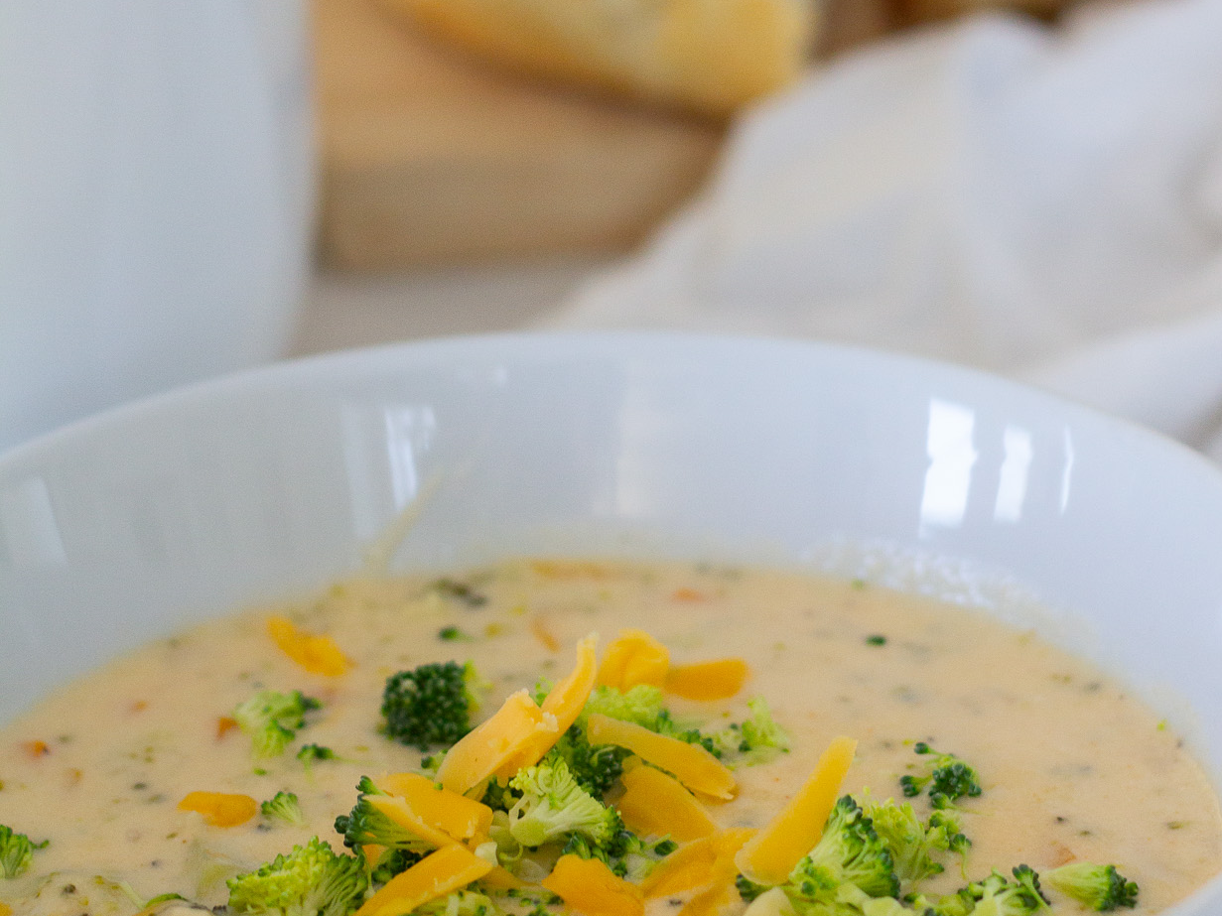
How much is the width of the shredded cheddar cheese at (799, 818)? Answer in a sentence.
To grasp the shredded cheddar cheese at (799, 818), the gripper must open about 0.6 centimeters.

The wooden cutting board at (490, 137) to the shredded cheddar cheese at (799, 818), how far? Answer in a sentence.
The straight-line distance between the wooden cutting board at (490, 137) and the shredded cheddar cheese at (799, 818) is 34.2 centimeters.

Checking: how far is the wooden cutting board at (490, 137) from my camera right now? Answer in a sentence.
The distance from the camera to the wooden cutting board at (490, 137) is 78.2 centimeters.

